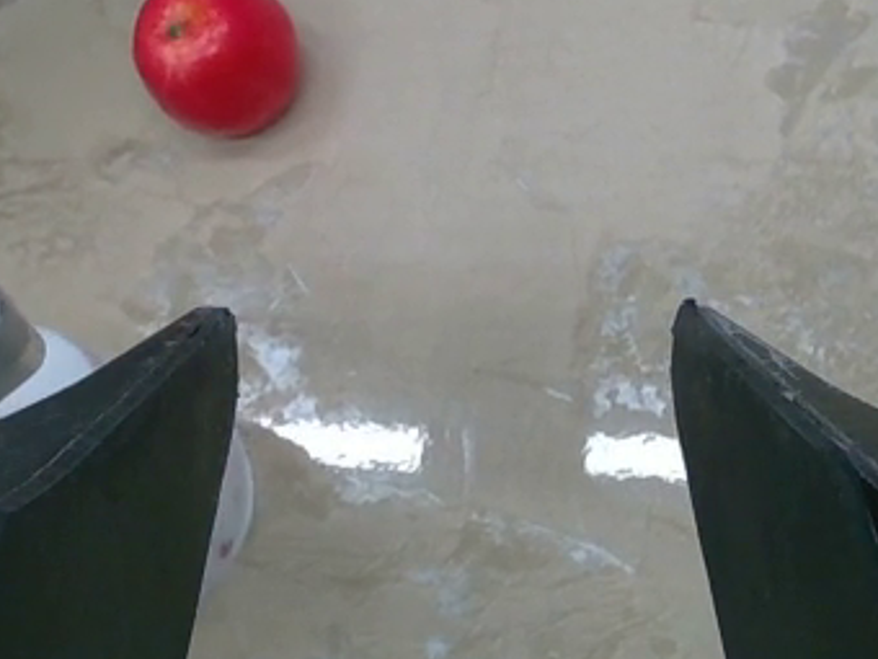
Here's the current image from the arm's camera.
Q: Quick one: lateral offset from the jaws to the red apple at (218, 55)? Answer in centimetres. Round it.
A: Left 11 centimetres.
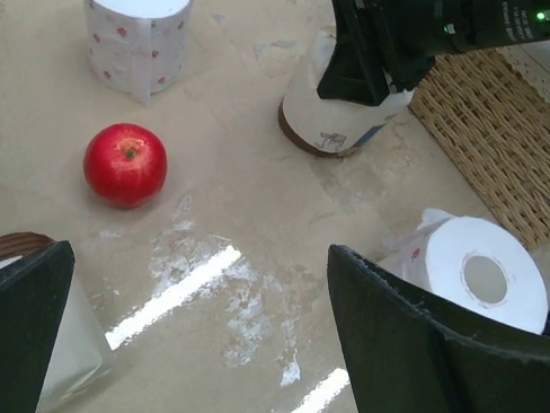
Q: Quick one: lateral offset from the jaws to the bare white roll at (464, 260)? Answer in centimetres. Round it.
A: Right 20 centimetres.
